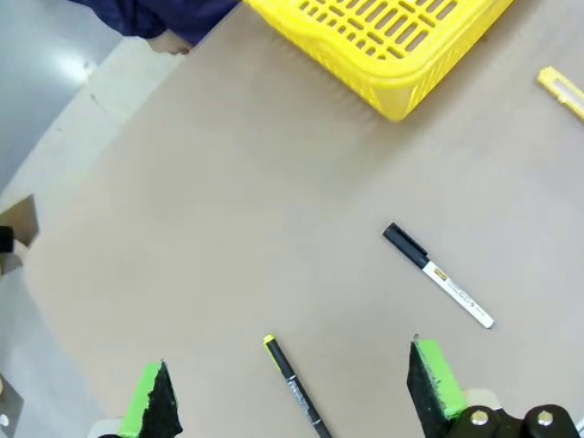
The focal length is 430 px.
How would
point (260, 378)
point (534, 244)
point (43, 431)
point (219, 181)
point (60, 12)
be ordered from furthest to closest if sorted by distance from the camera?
point (60, 12), point (43, 431), point (219, 181), point (260, 378), point (534, 244)

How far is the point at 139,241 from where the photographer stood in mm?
474

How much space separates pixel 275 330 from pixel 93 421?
1444mm

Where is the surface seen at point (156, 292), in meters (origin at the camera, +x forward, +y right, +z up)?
(0.461, -0.151, -0.082)

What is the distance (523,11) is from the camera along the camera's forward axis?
0.392 metres

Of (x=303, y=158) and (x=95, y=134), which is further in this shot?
(x=95, y=134)

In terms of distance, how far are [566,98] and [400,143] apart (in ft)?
0.607

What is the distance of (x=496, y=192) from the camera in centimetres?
38.5

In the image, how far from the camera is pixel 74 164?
1.603 m

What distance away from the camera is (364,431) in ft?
1.278

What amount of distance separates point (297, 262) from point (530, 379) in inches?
10.32

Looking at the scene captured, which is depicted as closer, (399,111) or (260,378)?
(399,111)

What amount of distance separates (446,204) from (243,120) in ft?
0.746

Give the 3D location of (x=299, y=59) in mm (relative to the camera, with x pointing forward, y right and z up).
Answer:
(448, 10, 173)

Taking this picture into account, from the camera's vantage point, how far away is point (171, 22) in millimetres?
619

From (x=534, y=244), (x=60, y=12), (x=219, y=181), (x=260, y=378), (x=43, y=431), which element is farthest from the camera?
(x=60, y=12)

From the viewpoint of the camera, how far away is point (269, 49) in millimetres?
458

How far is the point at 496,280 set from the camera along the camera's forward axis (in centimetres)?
37.6

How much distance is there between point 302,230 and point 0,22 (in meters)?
2.558

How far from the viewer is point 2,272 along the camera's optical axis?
1.655m

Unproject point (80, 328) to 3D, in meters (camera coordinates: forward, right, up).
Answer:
(0.484, -0.262, -0.137)

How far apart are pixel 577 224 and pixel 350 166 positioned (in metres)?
0.237

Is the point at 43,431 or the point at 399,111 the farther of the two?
the point at 43,431
